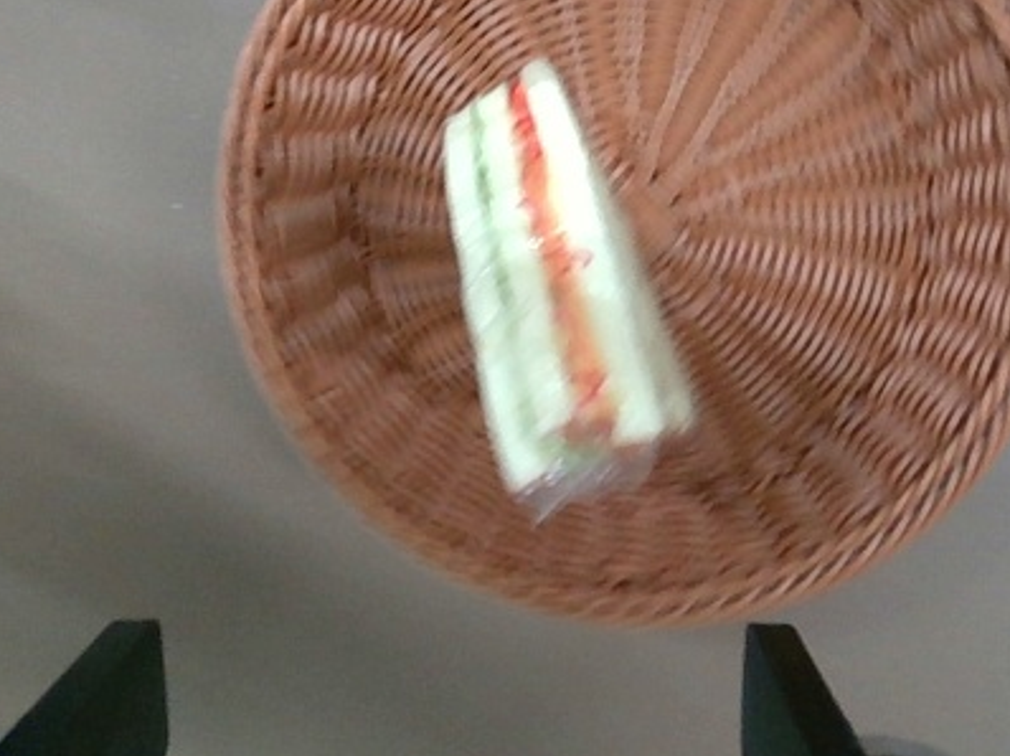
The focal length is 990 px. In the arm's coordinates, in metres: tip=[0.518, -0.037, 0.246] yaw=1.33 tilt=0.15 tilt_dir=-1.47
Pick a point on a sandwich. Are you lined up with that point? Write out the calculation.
Sandwich: at (557, 300)
Spot straight below the gripper: (552, 413)
Error right in the image ~ -0.002 m
Error up in the image ~ 0.027 m
Image right, in the arm's axes = (cos(yaw), sin(yaw)) = (cos(1.33), sin(1.33)) = (0.238, 0.971)
Image up, in the arm's axes = (-sin(yaw), cos(yaw)) = (-0.971, 0.238)
Move = error right * image right + error up * image up = -0.002 * (0.238, 0.971) + 0.027 * (-0.971, 0.238) = (-0.027, 0.004) m
Target = tip + move = (0.518, -0.037) + (-0.027, 0.004) = (0.491, -0.033) m
Length of the move = sqrt((-0.027)**2 + 0.004**2) = 0.027 m
Lined up (within 0.02 m)? 0.027 >= 0.02, so no
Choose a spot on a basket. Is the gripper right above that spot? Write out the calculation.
Basket: at (909, 31)
Spot straight below the gripper: (552, 413)
Error right in the image ~ 0.112 m
Error up in the image ~ 0.110 m
Image right, in the arm's axes = (cos(yaw), sin(yaw)) = (cos(1.33), sin(1.33)) = (0.238, 0.971)
Image up, in the arm's axes = (-sin(yaw), cos(yaw)) = (-0.971, 0.238)
Move = error right * image right + error up * image up = 0.112 * (0.238, 0.971) + 0.110 * (-0.971, 0.238) = (-0.080, 0.135) m
Target = tip + move = (0.518, -0.037) + (-0.080, 0.135) = (0.438, 0.098) m
Length of the move = sqrt((-0.080)**2 + 0.135**2) = 0.157 m
Lined up (within 0.02 m)? 0.157 >= 0.02, so no
